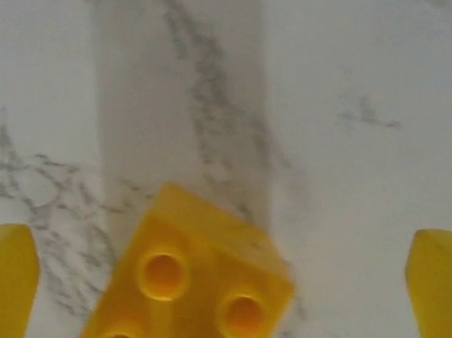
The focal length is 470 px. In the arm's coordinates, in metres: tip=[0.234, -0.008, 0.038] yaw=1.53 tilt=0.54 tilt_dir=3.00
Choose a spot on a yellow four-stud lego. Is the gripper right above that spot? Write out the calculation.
Yellow four-stud lego: pixel (184, 299)
Spot straight below the gripper: (221, 252)
Gap right in the image: about -0.007 m
Gap up in the image: about -0.005 m
Image right, in the arm's axes = (cos(yaw), sin(yaw)) = (cos(1.53), sin(1.53)) = (0.041, 0.999)
Image up, in the arm's axes = (-sin(yaw), cos(yaw)) = (-0.999, 0.041)
Move = gap right * image right + gap up * image up = -0.007 * (0.041, 0.999) + (-0.005) * (-0.999, 0.041) = (0.005, -0.007) m
Goal = tip + move = (0.234, -0.008) + (0.005, -0.007) = (0.239, -0.015) m
Distance to move = sqrt(0.005^2 + (-0.007)^2) = 0.009 m
Lined up (within 0.02 m)? 0.009 < 0.02, so yes
